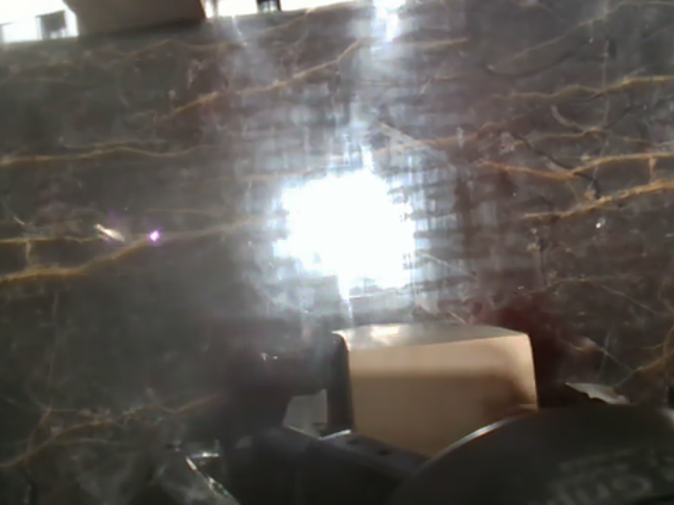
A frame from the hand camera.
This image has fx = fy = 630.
From the camera, how far is the point at [531, 160]?

The point at [531, 160] has a depth from the camera of 10.5 in.

Has the point at [157, 45] got more than 4 in of space between it and the camera?

Yes

How far is the point at [54, 128] from me, looking through this camera?

From the lens, the point at [54, 128] is about 10.2 in away.

The point at [531, 160] is how far from the point at [261, 174]?

As the crow flies, the point at [261, 174] to the point at [531, 160] is 4.4 in.

Please compute the straight-line distance between the point at [619, 54] and the point at [54, 128].

Measured point to point, the point at [619, 54] and the point at [54, 128] are 9.4 in apart.

Estimate the camera's range to the point at [177, 418].

In this image, the depth of the point at [177, 418] is roughly 9.9 in.

Tell me how far into the scene the point at [619, 54] sits, measured from the camera.

In camera coordinates, the point at [619, 54] has a depth of 10.7 in.

Find the depth of the point at [261, 174].

The point at [261, 174] has a depth from the camera of 10.3 in.

